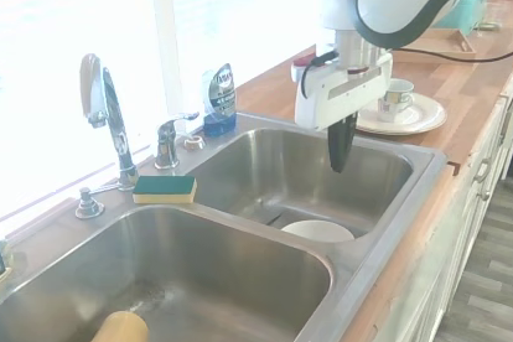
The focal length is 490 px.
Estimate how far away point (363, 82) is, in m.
0.720
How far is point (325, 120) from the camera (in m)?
0.673
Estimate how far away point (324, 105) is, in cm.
65.9
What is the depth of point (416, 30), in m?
0.519
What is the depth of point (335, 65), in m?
0.661
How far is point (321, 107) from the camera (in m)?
0.655
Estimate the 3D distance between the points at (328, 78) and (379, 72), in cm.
14.1
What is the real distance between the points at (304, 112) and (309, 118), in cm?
1.1
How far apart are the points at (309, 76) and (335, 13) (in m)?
0.087
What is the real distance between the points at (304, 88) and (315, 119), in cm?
4.4
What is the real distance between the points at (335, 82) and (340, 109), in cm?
4.6
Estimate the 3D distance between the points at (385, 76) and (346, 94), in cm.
10.7
